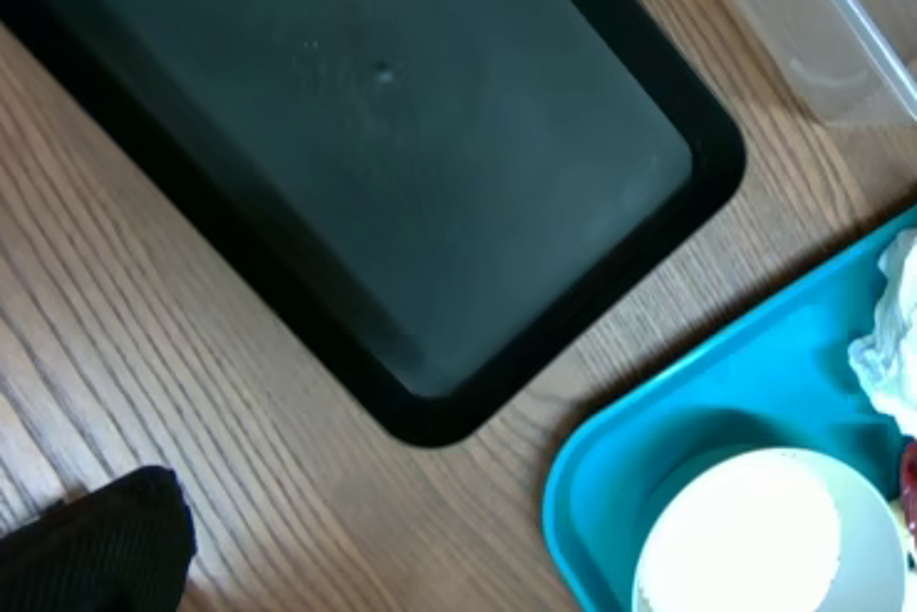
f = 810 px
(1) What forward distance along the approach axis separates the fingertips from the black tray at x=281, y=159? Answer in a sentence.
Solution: Measured along the approach axis, the fingertips are short of the black tray at x=281, y=159 by 246 mm.
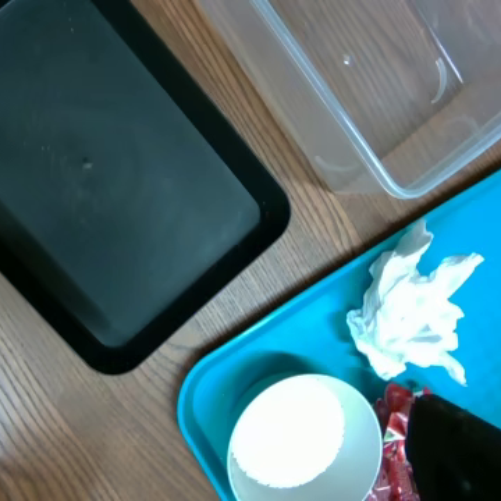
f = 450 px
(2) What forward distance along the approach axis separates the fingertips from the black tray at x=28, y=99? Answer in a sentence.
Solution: Measured along the approach axis, the fingertips are short of the black tray at x=28, y=99 by 281 mm.
